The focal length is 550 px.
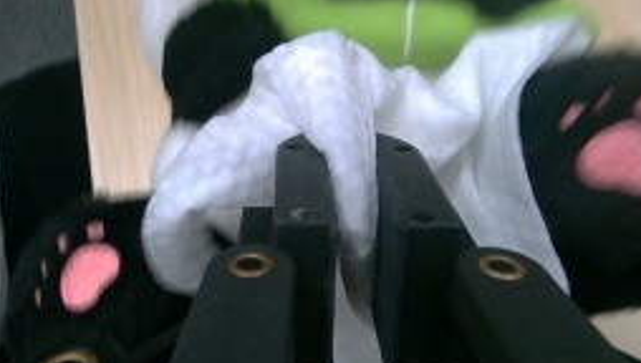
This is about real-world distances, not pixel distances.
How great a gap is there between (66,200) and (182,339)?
356 mm

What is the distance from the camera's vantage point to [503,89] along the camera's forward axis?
0.436 feet

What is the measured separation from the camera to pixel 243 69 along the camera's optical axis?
0.511 feet

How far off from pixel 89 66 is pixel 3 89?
21.0cm

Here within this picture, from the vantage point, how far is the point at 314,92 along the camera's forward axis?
106mm

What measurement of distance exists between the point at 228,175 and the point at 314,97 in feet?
0.08

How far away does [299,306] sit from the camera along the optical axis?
7.7cm

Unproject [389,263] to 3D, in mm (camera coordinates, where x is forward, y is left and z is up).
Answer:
(82, -10, -12)

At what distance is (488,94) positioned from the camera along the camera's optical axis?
13.7 cm

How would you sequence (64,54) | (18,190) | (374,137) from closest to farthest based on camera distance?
(374,137) < (18,190) < (64,54)

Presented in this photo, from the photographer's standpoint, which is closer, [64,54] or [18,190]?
[18,190]

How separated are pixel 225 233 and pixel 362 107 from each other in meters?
0.04

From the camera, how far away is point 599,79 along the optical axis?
123 millimetres

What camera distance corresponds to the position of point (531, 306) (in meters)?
0.06

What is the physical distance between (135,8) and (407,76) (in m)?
0.21

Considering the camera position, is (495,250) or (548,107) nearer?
(495,250)

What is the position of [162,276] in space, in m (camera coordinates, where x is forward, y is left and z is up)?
(0.110, 0.032, -0.019)

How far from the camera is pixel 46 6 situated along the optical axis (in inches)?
46.26

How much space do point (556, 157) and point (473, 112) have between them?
0.079ft

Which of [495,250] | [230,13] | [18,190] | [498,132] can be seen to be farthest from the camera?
[18,190]

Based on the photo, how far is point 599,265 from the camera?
10.7 centimetres

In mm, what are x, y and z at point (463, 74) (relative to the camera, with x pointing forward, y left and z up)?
(144, -37, 28)
